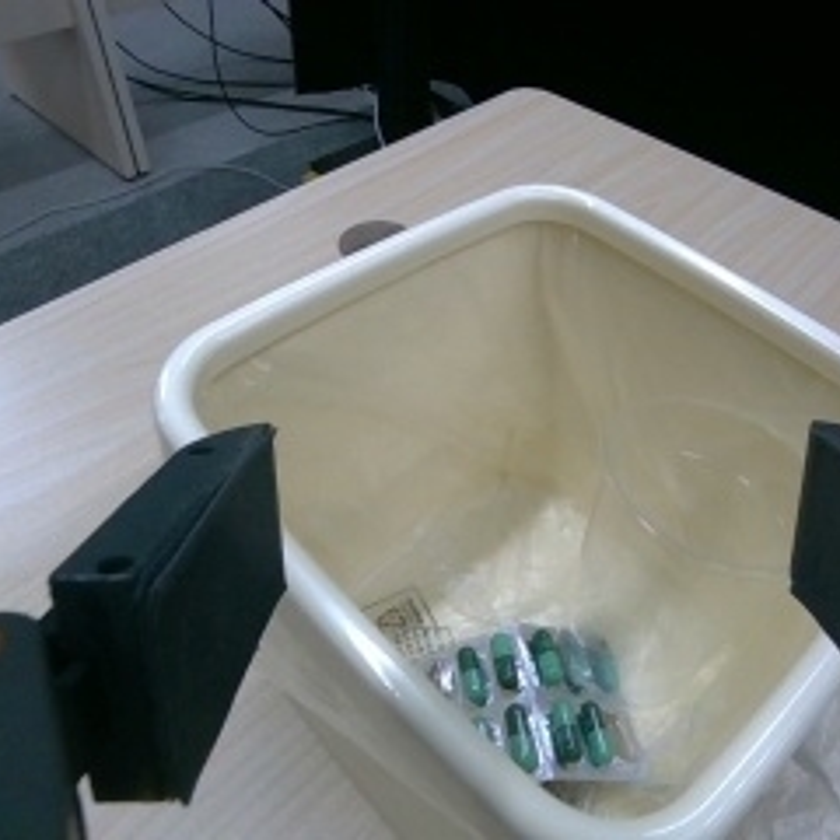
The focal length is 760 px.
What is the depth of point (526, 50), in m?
1.42
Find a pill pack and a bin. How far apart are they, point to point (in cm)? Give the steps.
Pill pack: pixel (526, 673), depth ≈ 26.9 cm
Bin: pixel (442, 365), depth ≈ 26.8 cm
Gap across the image ≈ 11.3 cm
Depth gap = 26.9 - 26.8 = 0.1 cm
Distance = √(gap across the image² + depth gap²) = √(11.3² + 0.1²) = 11.3 cm
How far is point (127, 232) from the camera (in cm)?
154.6
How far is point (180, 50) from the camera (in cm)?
208.3
